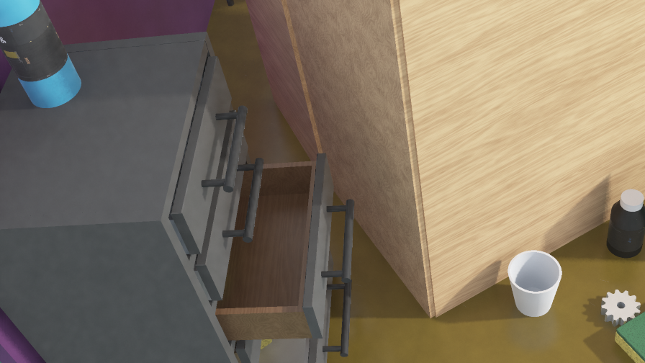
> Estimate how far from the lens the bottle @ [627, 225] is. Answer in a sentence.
Looking through the camera, the bottle @ [627, 225] is about 115.8 cm away.
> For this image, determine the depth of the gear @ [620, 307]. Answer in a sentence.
From the viewpoint of this photo, the gear @ [620, 307] is 115.9 cm away.
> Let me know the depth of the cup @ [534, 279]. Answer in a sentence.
The cup @ [534, 279] lies at roughly 118.9 cm from the camera.
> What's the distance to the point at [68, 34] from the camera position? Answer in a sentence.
The point at [68, 34] appears at a camera distance of 114.4 cm.
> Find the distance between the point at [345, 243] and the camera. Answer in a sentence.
The point at [345, 243] has a depth from the camera of 102.0 cm.
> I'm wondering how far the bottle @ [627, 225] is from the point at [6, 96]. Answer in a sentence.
The distance of the point at [6, 96] from the bottle @ [627, 225] is about 82.9 cm.
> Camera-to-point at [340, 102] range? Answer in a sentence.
Relative to the camera, the point at [340, 102] sits at a depth of 110.5 cm.
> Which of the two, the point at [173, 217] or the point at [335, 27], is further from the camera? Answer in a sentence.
As for the point at [173, 217] and the point at [335, 27], the farther away is the point at [335, 27].
